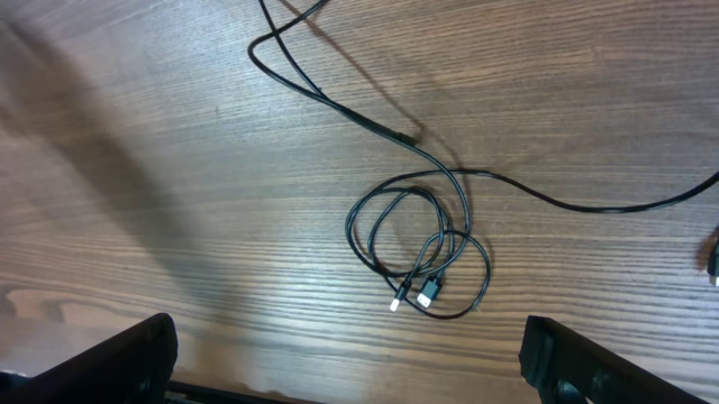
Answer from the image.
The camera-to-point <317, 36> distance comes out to 28.5 cm.
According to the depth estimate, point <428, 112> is 27.8 cm from the camera.
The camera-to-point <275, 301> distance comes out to 39.9 cm.
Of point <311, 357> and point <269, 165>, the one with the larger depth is point <311, 357>.
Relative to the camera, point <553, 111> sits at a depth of 25.0 cm.
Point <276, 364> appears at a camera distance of 43.5 cm.
